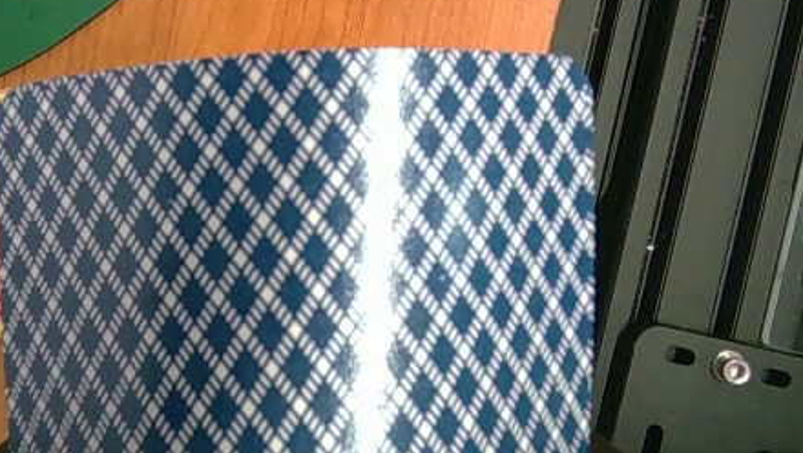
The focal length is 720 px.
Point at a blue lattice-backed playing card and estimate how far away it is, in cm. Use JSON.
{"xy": [300, 274], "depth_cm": 5.8}
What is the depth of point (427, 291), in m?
0.061
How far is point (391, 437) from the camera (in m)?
0.060
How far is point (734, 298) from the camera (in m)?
0.274
